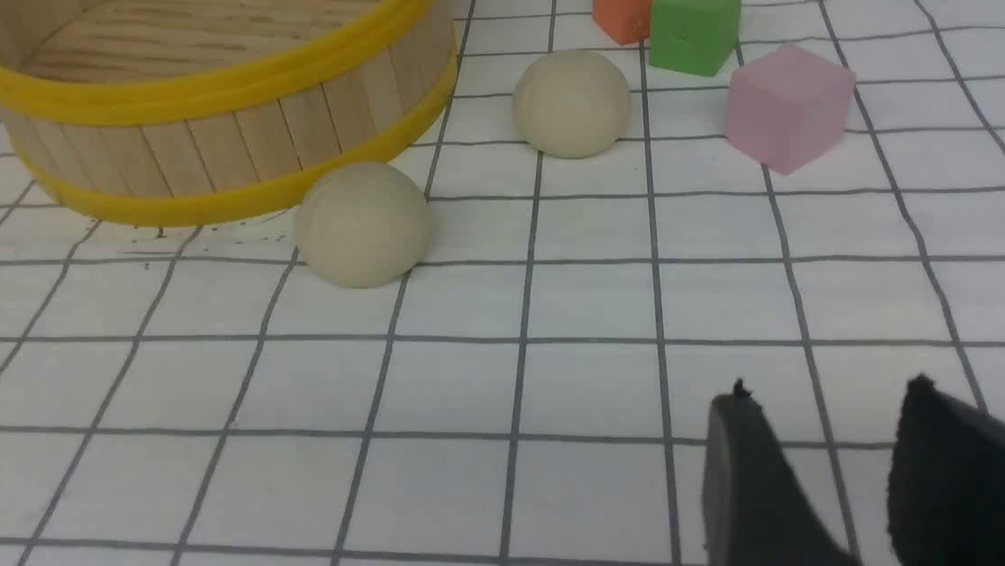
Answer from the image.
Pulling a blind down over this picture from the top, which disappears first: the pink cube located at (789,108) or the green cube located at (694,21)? the green cube
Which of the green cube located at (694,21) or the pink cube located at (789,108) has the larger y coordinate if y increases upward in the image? the green cube
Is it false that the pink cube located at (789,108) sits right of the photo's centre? no
